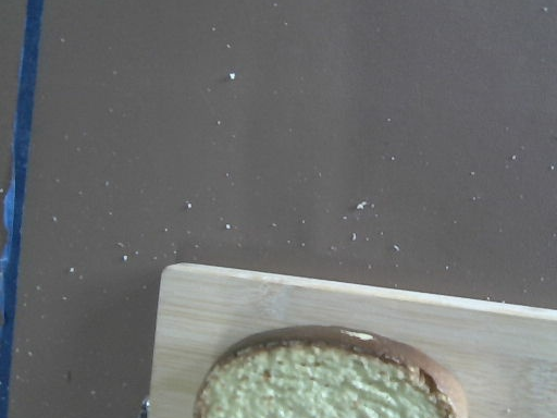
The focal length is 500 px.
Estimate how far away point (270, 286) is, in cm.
21.1
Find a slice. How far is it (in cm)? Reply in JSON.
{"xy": [298, 400], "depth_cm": 18.7}
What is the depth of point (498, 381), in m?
0.194
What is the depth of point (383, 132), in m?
0.218
